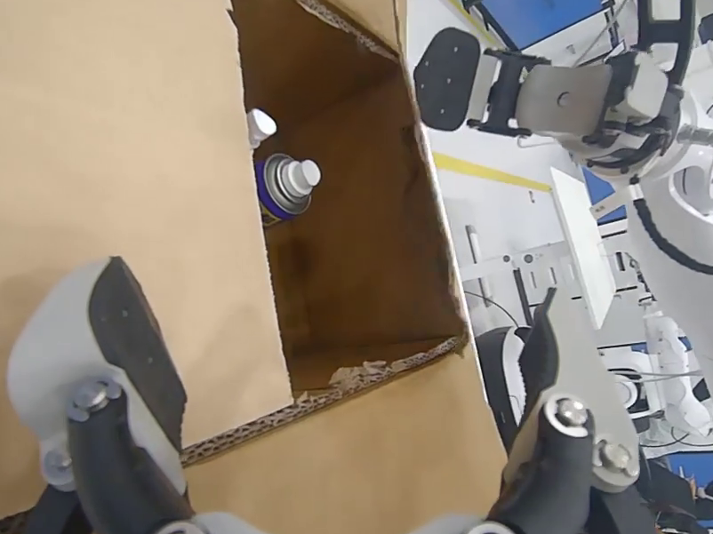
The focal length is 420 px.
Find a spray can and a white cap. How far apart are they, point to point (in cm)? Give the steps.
Spray can: at (285, 182), depth ~ 27.9 cm
White cap: at (261, 126), depth ~ 20.3 cm
Gap across the image ~ 1.2 cm
Depth gap = 27.9 - 20.3 = 7.6 cm
Total distance = sqrt(gap across the image**2 + depth gap**2) = sqrt(1.2**2 + 7.6**2) = 7.7 cm
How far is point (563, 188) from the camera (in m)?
1.581
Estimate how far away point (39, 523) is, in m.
0.076
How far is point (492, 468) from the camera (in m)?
0.276
